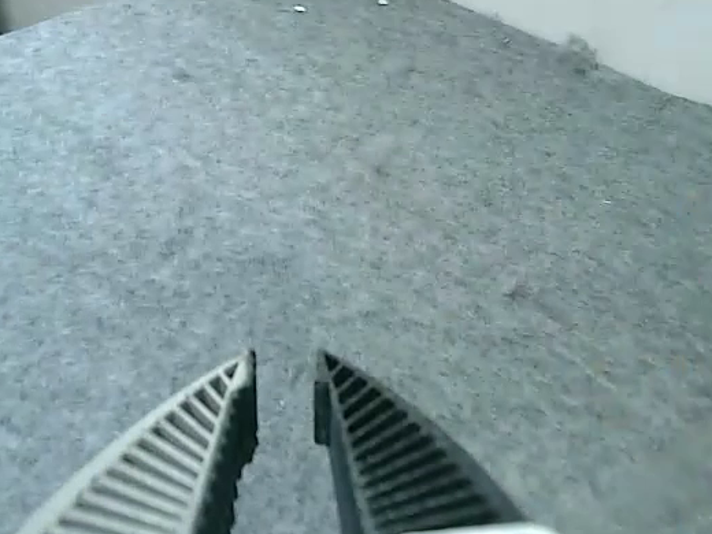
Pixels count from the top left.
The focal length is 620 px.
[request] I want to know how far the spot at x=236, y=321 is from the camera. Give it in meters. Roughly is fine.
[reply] 0.24 m.
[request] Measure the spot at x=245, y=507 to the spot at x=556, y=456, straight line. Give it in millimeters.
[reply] 109 mm.
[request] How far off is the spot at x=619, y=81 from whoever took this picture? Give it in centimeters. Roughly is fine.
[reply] 38 cm.
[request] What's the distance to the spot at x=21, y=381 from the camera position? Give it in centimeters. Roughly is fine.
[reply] 21 cm.
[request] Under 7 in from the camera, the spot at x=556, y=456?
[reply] No.
